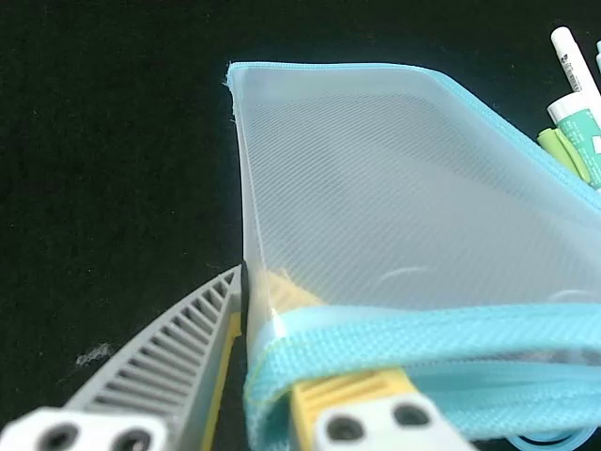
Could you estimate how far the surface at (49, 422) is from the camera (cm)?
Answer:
6.9 centimetres
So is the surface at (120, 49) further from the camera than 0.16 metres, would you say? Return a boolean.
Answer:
True
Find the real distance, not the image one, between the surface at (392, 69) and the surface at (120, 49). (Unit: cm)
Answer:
17.5 centimetres
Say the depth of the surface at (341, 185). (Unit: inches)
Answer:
8.4 inches
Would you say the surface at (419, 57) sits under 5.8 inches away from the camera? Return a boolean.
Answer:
False
